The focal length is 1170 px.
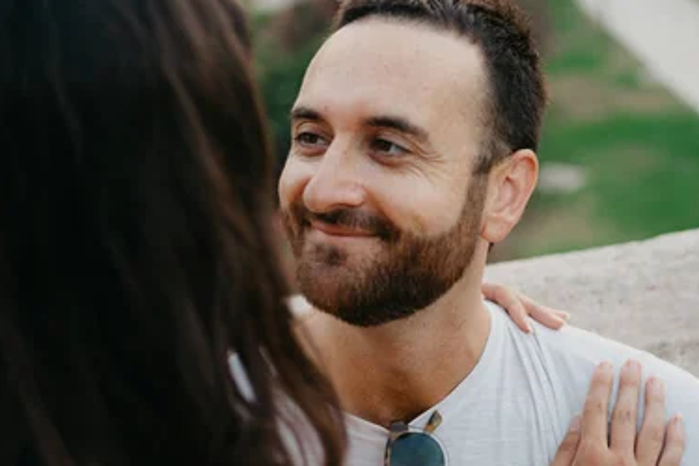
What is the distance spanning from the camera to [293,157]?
2.28 meters

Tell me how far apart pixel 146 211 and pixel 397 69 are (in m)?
1.05

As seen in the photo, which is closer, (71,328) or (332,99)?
(71,328)

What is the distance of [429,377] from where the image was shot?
2.16 m

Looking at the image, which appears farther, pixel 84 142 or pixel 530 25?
pixel 530 25

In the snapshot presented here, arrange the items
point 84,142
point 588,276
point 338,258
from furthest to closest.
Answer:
point 588,276, point 338,258, point 84,142

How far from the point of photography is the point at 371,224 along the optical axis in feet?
7.06

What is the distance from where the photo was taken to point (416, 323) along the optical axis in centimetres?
219

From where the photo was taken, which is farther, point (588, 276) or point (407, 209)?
point (588, 276)

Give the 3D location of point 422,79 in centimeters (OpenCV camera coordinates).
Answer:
(14, -29, 224)

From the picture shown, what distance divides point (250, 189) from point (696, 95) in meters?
23.4

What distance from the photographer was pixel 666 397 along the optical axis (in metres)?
2.02

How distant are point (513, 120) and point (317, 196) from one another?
0.48 meters

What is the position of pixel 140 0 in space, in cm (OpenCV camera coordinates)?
(-22, -25, 125)

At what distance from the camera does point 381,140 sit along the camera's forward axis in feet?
7.27

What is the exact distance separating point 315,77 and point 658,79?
2327 centimetres

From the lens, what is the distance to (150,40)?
4.06 feet

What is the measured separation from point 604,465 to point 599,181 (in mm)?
18246

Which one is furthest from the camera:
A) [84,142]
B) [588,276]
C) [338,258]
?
[588,276]

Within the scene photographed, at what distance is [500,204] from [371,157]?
32cm

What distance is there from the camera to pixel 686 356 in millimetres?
2535

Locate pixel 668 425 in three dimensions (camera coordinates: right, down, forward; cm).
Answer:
(53, 32, 198)

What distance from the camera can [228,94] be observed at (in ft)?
4.30
